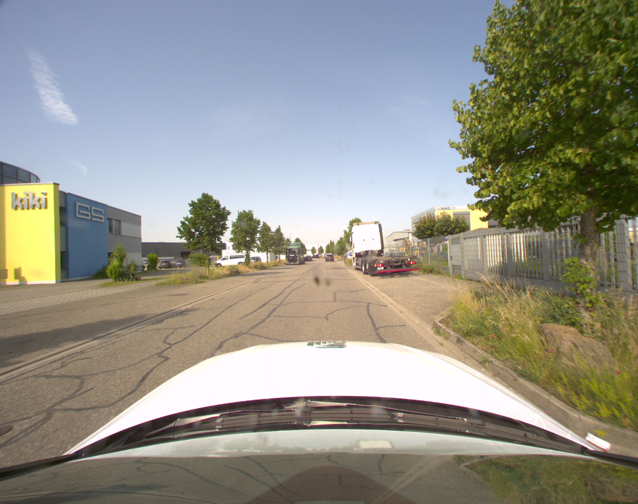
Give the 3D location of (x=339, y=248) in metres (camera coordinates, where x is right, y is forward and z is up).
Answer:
(4.00, 58.87, 0.43)

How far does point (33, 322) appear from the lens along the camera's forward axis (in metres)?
5.90

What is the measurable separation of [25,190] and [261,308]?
22853 millimetres

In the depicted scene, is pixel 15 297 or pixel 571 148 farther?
pixel 15 297

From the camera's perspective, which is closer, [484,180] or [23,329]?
[484,180]

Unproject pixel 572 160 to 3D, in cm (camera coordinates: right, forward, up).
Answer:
(252, 241, 90)

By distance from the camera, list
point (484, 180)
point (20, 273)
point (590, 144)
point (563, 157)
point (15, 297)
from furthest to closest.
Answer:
point (20, 273), point (15, 297), point (484, 180), point (563, 157), point (590, 144)

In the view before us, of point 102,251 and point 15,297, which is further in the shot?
point 102,251

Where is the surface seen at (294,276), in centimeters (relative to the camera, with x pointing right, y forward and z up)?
(-200, 1626, -174)

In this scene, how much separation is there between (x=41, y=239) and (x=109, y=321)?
18467 millimetres

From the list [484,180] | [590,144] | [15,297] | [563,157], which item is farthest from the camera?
[15,297]

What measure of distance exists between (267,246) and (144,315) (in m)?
24.5

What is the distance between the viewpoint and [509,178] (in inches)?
117

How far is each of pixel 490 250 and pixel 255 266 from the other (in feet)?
73.4

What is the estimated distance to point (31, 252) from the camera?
668 inches

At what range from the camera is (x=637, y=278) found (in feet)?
19.2

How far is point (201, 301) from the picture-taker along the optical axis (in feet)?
28.0

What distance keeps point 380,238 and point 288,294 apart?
508 inches

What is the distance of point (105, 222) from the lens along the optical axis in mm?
22719

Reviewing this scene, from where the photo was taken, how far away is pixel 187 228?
14.9 m

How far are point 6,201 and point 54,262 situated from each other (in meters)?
5.58

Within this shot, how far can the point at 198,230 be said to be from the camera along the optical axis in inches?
608

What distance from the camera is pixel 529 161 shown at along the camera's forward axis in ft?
9.78
